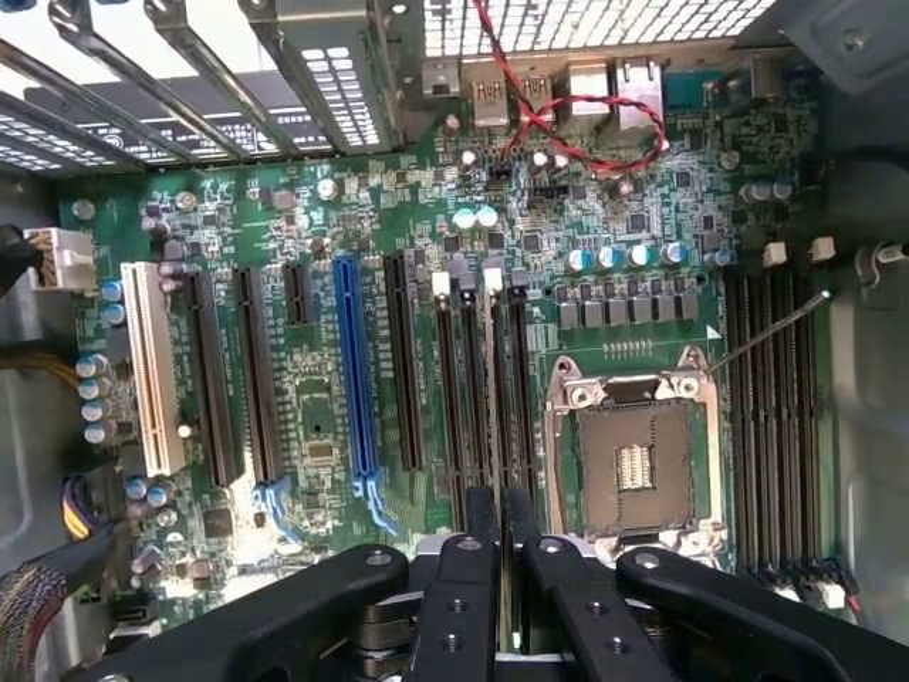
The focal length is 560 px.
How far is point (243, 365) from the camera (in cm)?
23.4
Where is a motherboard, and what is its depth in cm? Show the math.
Location: (330, 344)
Edges: (85, 385), (729, 318)
Apparent size = sqrt((729 - 85)^2 + (385 - 318)^2) = 647 px
True size: about 27.4 cm
Depth = focal length * true size / apparent size = 560 * 27.4 / 647 = 23.7 cm
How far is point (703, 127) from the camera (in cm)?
23.7
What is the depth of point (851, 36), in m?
0.168
